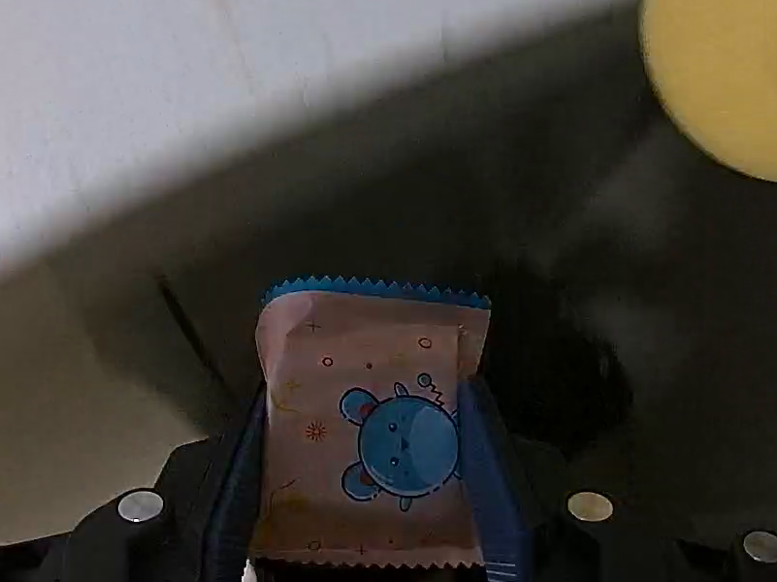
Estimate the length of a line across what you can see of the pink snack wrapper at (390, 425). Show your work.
Actual span ≈ 3.4 cm
Edges: (267, 422), (457, 428)
Span in pixels = √((457 - 267)² + (428 - 422)²) = 190 px
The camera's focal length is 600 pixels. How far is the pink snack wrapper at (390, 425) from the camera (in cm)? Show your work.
Distance = focal length · actual span / span in pixels = 600 · 3.4 / 190 = 10.7 cm
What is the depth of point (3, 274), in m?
0.129
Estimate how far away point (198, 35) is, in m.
0.159
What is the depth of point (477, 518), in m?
0.087
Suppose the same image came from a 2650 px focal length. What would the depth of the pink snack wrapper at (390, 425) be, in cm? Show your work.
Distance = focal length · actual span / span in pixels = 2650 · 3.4 / 190 = 47.4 cm
